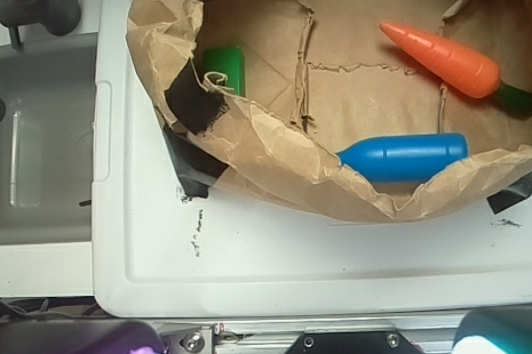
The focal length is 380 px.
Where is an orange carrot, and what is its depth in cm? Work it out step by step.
Pixel: (467, 69)
Edge pixels: (388, 22), (497, 88)
Size in pixels = √((497 - 388)² + (88 - 22)²) = 127 px
Real size ≈ 9.2 cm
Distance from the camera = focal length × real size / size in pixels = 380 × 9.2 / 127 = 27.5 cm
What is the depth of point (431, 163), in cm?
25.2
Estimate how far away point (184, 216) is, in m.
0.29
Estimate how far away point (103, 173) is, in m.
0.30
